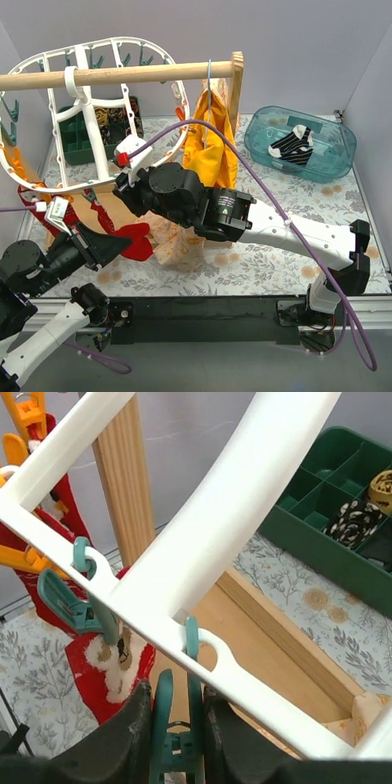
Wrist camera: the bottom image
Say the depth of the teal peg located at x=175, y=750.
Approximately 12.6 cm.
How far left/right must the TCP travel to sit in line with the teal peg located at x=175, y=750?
Left by 0.1 cm.
